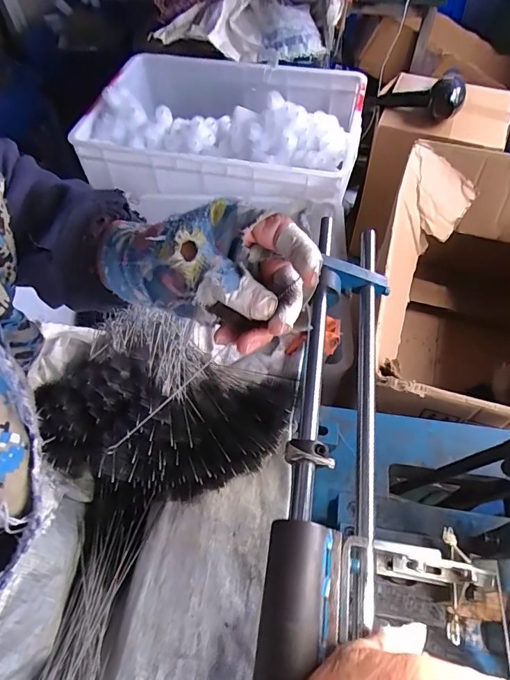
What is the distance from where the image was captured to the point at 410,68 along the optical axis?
1302mm

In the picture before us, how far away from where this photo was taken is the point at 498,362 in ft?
2.642

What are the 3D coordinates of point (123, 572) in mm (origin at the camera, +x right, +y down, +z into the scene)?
(-119, 211, 392)

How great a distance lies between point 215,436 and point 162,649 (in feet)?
0.583

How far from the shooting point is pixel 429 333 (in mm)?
900

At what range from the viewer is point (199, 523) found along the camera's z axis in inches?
16.51

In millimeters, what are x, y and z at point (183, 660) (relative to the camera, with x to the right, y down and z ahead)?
(-59, 264, 357)

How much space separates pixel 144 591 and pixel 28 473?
209 mm

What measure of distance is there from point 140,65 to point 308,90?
1.481ft

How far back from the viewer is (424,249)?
0.834 m

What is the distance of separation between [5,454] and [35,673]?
0.794ft

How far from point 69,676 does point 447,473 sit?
0.357m

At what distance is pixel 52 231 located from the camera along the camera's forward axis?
29.7 centimetres

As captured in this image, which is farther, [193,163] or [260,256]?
[193,163]

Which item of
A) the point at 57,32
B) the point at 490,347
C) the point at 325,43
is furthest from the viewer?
the point at 57,32

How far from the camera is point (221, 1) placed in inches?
44.21

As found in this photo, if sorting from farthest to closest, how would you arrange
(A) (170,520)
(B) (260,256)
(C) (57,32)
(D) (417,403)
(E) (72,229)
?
1. (C) (57,32)
2. (D) (417,403)
3. (A) (170,520)
4. (E) (72,229)
5. (B) (260,256)

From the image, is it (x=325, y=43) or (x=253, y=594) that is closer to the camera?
(x=253, y=594)

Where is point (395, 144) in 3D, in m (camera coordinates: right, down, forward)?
(0.370, -0.517, 1.144)

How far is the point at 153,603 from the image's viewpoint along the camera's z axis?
381 mm

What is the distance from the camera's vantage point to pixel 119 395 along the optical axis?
1.188ft

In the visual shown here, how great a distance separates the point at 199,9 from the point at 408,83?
616mm

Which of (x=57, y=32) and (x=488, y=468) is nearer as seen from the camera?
(x=488, y=468)
